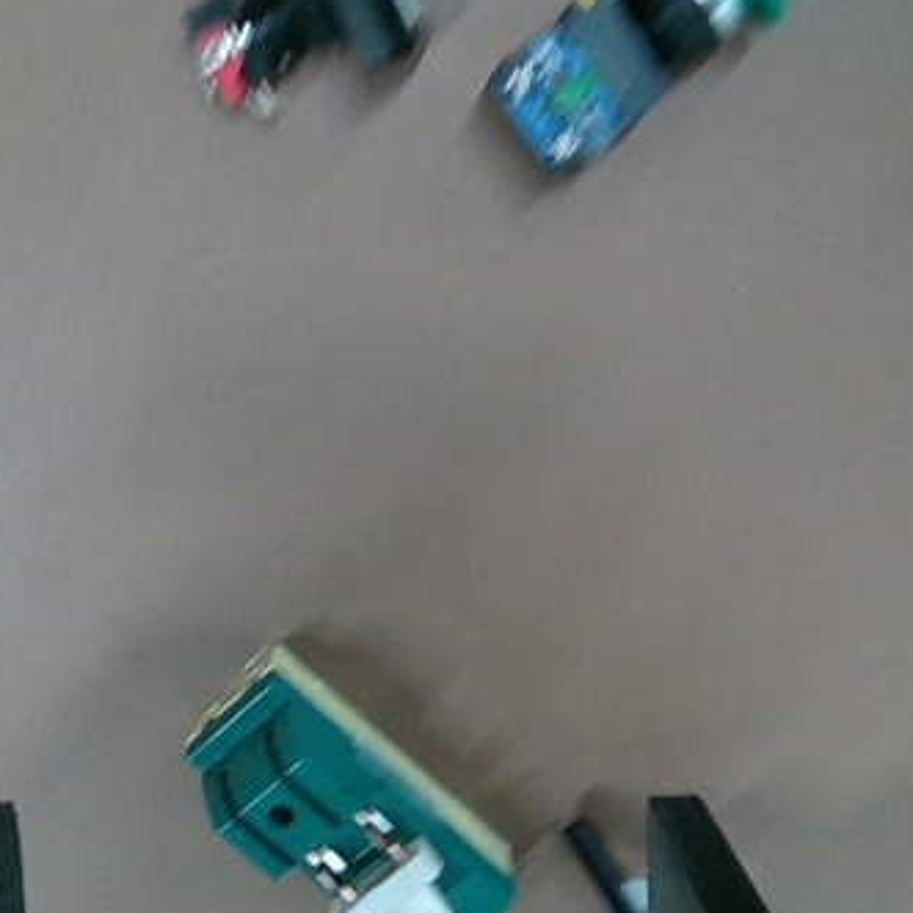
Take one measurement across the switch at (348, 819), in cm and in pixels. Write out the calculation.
True span: about 5.1 cm
Edges: (303, 870), (406, 755)
Span in the image = sqrt((406 - 303)^2 + (870 - 755)^2) = 154 px
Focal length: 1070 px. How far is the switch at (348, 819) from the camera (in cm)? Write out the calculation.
Depth = focal length * true span / span in the image = 1070 * 5.1 / 154 = 35.4 cm
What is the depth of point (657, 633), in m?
0.368
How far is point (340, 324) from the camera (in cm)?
33.6
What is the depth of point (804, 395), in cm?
34.3
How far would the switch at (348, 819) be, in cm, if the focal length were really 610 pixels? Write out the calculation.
Depth = focal length * true span / span in the image = 610 * 5.1 / 154 = 20.2 cm
